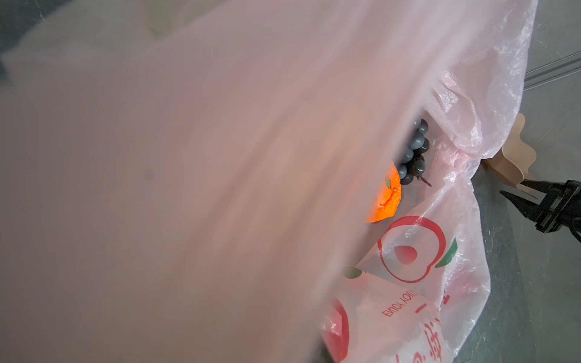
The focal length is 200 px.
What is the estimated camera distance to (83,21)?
0.129 metres

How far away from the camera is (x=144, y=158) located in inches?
5.28

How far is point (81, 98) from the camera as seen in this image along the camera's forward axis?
0.400 ft

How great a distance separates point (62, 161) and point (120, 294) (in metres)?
0.077

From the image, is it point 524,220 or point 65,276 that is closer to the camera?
point 65,276

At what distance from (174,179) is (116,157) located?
3.4 cm

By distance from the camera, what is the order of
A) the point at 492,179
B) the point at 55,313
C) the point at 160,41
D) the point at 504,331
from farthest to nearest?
the point at 492,179, the point at 504,331, the point at 160,41, the point at 55,313

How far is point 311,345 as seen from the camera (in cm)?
6.4

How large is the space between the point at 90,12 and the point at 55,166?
97mm

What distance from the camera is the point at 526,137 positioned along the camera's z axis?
0.596 metres

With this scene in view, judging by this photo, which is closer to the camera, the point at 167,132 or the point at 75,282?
the point at 75,282

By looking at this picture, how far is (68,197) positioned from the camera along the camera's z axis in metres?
0.113

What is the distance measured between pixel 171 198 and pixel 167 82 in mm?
80

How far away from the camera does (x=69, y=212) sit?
0.366 ft

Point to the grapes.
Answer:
(417, 151)

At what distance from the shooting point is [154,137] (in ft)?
0.455

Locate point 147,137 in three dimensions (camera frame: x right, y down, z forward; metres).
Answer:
(-0.096, -0.023, 0.137)

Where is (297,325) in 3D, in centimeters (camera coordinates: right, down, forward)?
(0.2, 4.9, 7.0)
